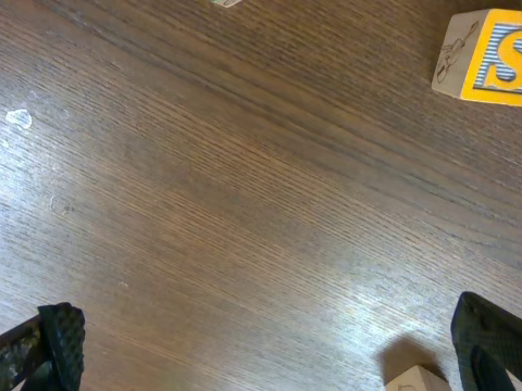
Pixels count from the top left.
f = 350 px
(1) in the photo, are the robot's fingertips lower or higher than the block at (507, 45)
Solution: Lower.
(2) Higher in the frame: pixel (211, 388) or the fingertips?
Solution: The fingertips.
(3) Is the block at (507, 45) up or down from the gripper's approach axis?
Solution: Up.
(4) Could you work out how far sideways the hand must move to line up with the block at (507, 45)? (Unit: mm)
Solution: 87 millimeters right.
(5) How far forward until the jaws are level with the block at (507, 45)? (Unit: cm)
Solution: Approximately 6.0 centimeters.
